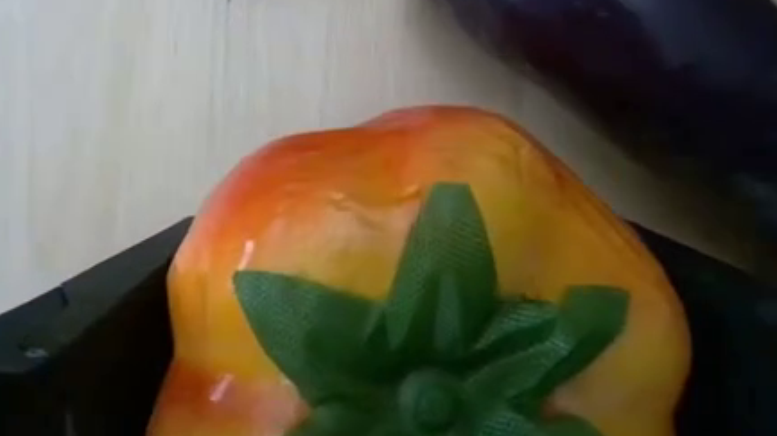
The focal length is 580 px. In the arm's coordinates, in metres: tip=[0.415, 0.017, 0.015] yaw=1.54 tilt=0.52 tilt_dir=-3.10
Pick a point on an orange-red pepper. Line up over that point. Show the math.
Orange-red pepper: pixel (427, 296)
Where the gripper would land: (412, 242)
Offset right in the image ≈ 0.000 m
Offset up in the image ≈ -0.007 m
Image right, in the arm's axes = (cos(yaw), sin(yaw)) = (cos(1.54), sin(1.54)) = (0.031, 1.000)
Image up, in the arm's axes = (-sin(yaw), cos(yaw)) = (-1.000, 0.031)
Move = offset right × image right + offset up × image up = 0.000 × (0.031, 1.000) + (-0.007) × (-1.000, 0.031) = (0.007, 0.000) m
Goal = tip + move = (0.415, 0.017) + (0.007, 0.000) = (0.422, 0.017) m
Distance to move = √(0.007² + 0.000²) = 0.007 m
Lined up already (within 0.02 m)? 0.007 < 0.02, so yes
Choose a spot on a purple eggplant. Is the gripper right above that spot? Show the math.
Purple eggplant: pixel (641, 9)
Where the gripper would land: (412, 242)
Offset right in the image ≈ 0.042 m
Offset up in the image ≈ 0.040 m
Image right, in the arm's axes = (cos(yaw), sin(yaw)) = (cos(1.54), sin(1.54)) = (0.031, 1.000)
Image up, in the arm's axes = (-sin(yaw), cos(yaw)) = (-1.000, 0.031)
Move = offset right × image right + offset up × image up = 0.042 × (0.031, 1.000) + 0.040 × (-1.000, 0.031) = (-0.039, 0.043) m
Goal = tip + move = (0.415, 0.017) + (-0.039, 0.043) = (0.376, 0.060) m
Distance to move = √((-0.039)² + 0.043²) = 0.058 m
Lined up (within 0.02 m)? 0.058 ≥ 0.02, so no
